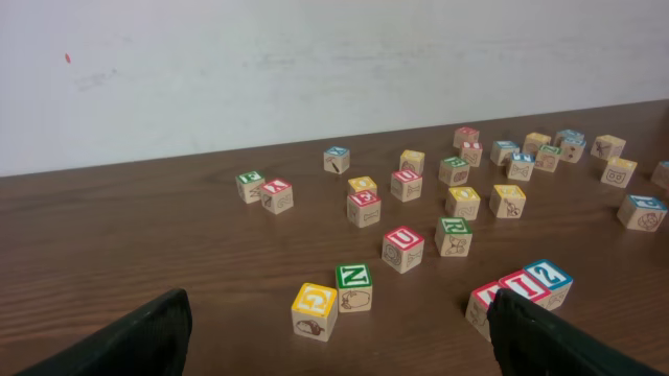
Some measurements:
- the cube at 642,213 left or right of hand: right
- jaw tip to the block at 315,314 distance (metres): 0.175
- forward gap from the jaw tips along the gripper's axis to the cube at 642,213 (metres): 0.257
